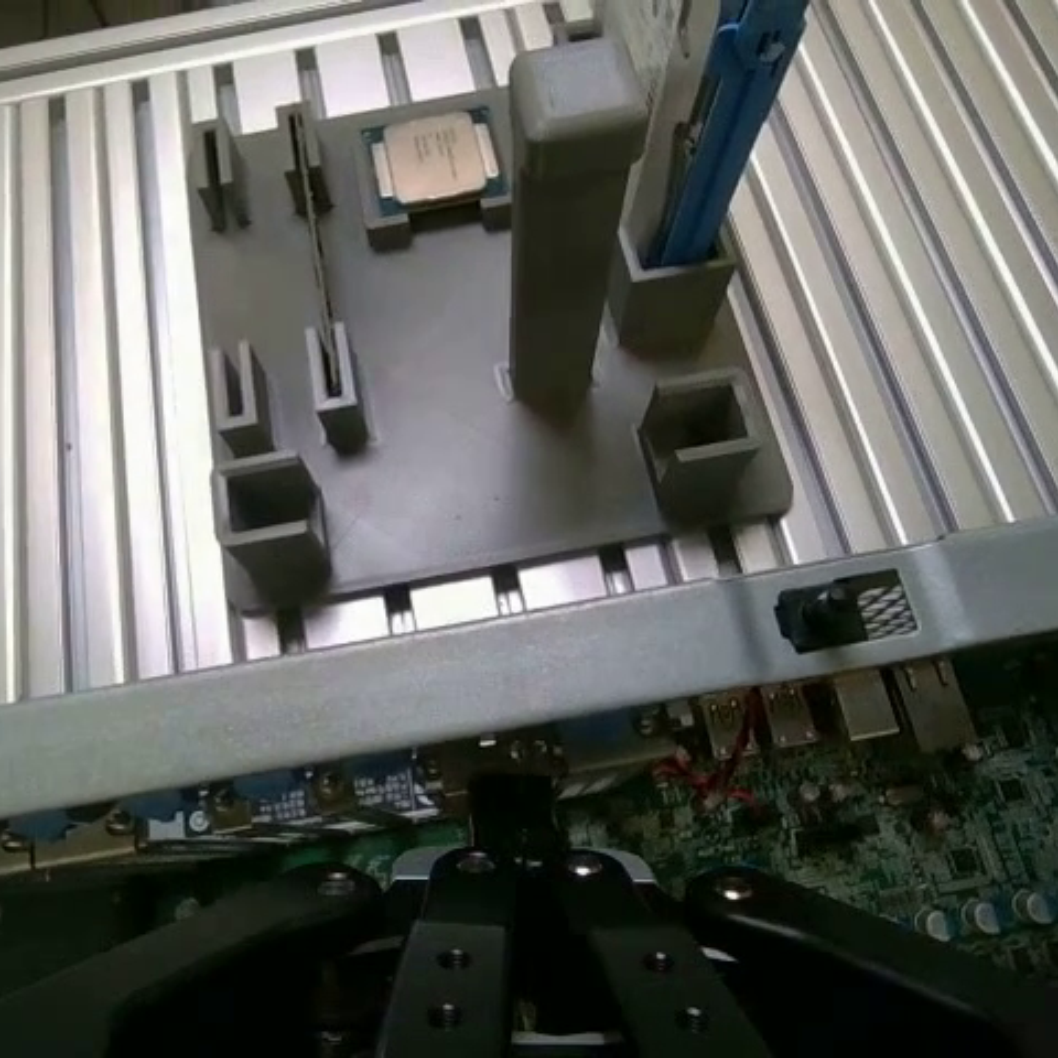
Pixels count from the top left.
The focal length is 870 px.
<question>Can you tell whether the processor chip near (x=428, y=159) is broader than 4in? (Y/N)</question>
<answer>N</answer>
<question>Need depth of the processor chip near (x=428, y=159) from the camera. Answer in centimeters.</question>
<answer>35.2cm</answer>
